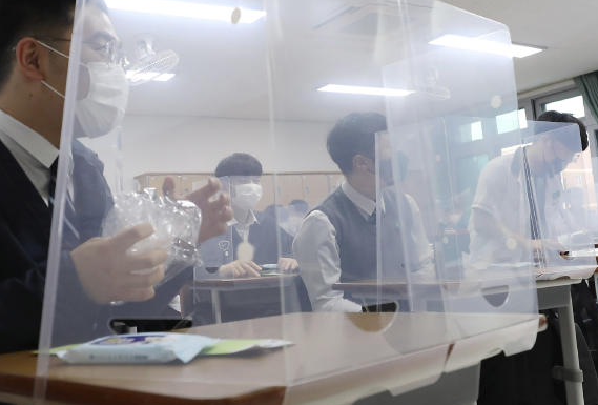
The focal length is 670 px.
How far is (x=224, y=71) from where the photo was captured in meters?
0.83

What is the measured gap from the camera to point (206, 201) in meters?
0.89

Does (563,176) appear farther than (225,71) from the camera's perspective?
Yes

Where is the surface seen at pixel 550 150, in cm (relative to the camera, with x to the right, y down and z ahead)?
(97, -20, 254)

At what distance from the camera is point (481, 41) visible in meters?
1.17

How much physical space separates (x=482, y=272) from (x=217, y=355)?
1.78 feet

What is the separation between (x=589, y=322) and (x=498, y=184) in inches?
50.8

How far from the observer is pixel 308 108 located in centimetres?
80

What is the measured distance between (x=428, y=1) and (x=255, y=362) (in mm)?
625

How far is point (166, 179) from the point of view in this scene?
89 centimetres

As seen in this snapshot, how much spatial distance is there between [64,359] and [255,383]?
0.27 meters

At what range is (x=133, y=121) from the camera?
0.89 meters

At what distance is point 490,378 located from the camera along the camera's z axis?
1.79 metres

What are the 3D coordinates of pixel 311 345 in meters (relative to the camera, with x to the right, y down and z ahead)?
(0.01, 0.16, 0.78)

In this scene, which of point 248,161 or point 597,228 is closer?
point 248,161

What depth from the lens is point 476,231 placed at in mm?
1124

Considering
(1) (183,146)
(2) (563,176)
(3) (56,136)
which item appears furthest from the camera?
(2) (563,176)

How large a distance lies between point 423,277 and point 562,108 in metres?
7.56

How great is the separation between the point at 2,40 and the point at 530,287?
996 mm

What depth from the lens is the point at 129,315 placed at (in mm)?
896

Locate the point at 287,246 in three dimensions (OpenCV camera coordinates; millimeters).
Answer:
(-12, 48, 738)

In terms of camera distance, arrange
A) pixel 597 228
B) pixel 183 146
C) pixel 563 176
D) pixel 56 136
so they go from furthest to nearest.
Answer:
pixel 597 228
pixel 563 176
pixel 56 136
pixel 183 146
